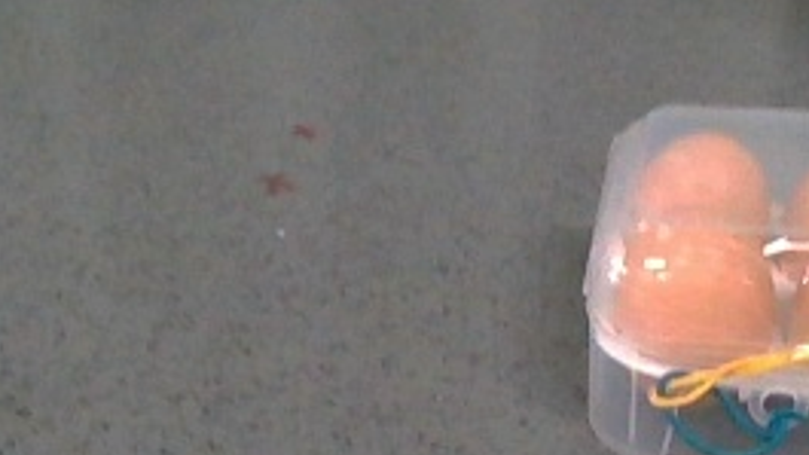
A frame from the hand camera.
Query: how far is the box located at (783,294) from the egg located at (694,282) in real life
Measure in inches.
Result: Roughly 1 in.
Query: Is the egg located at (694,282)'s width bigger than 0.8 in? Write 1 for yes and 0 for no.
Result: 1
